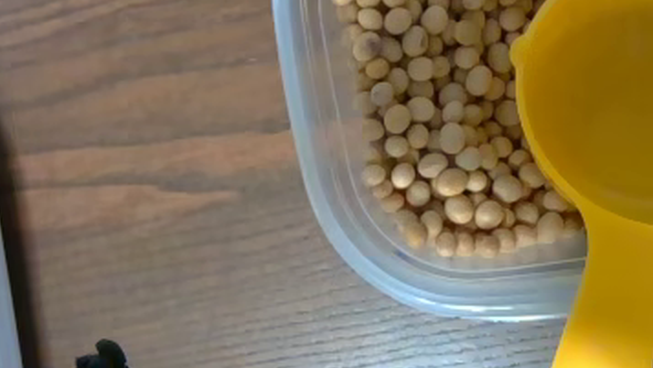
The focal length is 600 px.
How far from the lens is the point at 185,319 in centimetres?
23.7

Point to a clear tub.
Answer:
(480, 140)

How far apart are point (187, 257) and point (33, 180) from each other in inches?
2.87

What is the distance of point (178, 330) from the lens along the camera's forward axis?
23.8 centimetres

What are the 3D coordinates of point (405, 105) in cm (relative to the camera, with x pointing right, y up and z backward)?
(2.1, 2.0, -15.3)

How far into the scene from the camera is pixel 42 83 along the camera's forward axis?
25.3cm

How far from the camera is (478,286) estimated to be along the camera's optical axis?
0.138 m

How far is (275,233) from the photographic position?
0.225 meters

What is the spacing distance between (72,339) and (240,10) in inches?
5.75

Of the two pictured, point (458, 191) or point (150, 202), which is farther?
point (150, 202)

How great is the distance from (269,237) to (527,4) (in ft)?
0.409

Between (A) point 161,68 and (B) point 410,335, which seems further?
(A) point 161,68

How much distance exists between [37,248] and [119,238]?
37mm

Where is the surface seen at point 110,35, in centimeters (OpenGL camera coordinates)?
(-8.2, 5.8, -24.3)

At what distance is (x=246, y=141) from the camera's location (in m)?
0.227

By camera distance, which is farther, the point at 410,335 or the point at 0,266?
the point at 0,266

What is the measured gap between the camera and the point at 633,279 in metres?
0.114

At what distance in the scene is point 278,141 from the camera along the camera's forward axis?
22.3 cm
